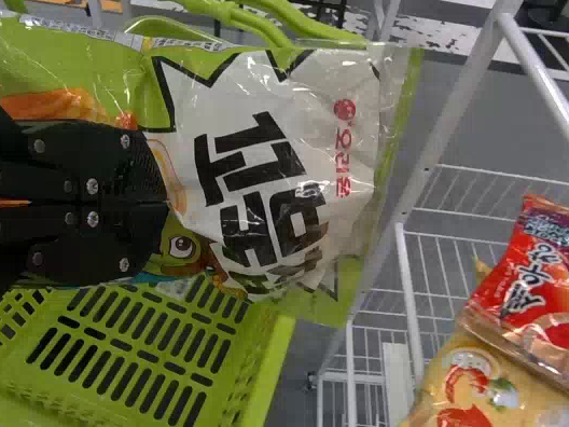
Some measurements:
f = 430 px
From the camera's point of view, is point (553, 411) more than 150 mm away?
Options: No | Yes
Yes
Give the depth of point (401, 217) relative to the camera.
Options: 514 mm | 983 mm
514 mm
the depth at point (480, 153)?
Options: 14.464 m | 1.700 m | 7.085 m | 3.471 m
1.700 m
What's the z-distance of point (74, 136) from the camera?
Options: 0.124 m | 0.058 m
0.124 m
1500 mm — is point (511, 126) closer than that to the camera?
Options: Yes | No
No
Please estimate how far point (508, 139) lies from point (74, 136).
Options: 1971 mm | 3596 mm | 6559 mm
1971 mm
